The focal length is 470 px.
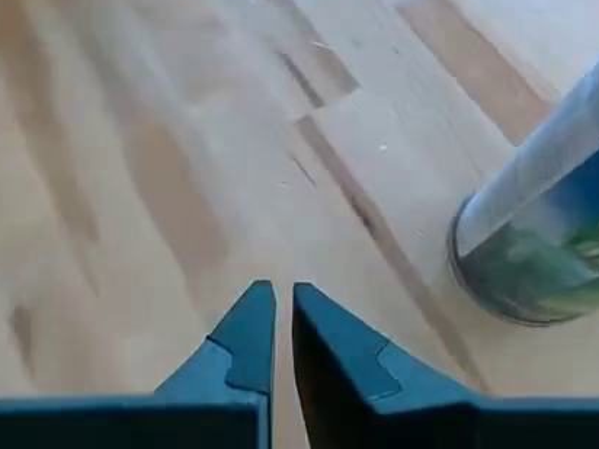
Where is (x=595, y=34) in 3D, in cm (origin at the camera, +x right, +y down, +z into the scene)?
(15.8, -10.3, 26.9)

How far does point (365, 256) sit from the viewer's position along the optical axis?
0.758 feet

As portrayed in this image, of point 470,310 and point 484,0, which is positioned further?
point 484,0

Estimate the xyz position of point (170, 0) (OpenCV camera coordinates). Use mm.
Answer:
(-80, -139, 283)

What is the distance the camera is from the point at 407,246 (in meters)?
0.23

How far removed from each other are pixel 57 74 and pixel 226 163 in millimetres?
123

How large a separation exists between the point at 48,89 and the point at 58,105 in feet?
0.05

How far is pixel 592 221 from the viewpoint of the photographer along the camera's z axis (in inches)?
5.54

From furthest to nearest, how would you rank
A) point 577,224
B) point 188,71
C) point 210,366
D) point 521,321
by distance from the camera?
point 188,71
point 521,321
point 577,224
point 210,366

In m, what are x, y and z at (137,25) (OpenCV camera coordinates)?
(-0.099, -0.122, 0.278)

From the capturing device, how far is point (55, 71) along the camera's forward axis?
26.8cm

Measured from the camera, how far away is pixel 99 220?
23.8 cm

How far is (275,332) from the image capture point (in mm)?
78

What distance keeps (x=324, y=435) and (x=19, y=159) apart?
0.819 feet

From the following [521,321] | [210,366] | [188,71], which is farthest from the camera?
[188,71]

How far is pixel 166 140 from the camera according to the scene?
0.828 ft

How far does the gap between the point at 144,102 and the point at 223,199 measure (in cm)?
7.7

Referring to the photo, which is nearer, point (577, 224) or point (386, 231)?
point (577, 224)

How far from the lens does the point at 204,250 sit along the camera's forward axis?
0.23 metres

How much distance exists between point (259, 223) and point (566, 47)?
0.19 metres

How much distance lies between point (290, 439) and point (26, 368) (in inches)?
5.13

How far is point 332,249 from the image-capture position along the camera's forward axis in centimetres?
23.2
